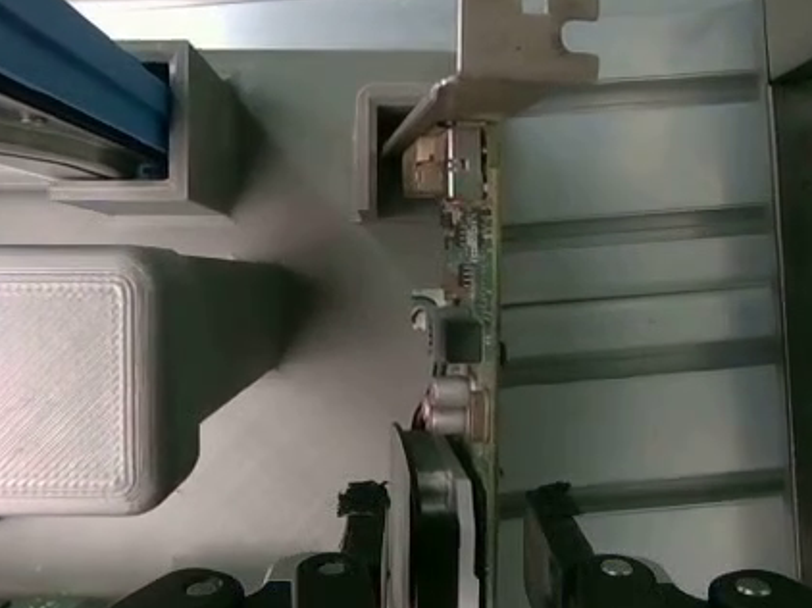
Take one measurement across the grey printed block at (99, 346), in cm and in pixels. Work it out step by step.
Physical size ~ 2.8 cm
Edge pixels: (99, 247), (99, 514)
Size in pixels = 514 - 247 = 267 px
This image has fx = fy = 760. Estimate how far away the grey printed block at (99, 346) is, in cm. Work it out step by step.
Depth = focal length * physical size / size in pixels = 760 * 2.8 / 267 = 8.0 cm
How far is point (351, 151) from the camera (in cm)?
21.7
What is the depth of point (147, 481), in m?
0.079
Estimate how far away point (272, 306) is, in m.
0.196
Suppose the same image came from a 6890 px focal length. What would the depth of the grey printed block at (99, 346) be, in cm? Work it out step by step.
Depth = focal length * physical size / size in pixels = 6890 * 2.8 / 267 = 72.3 cm
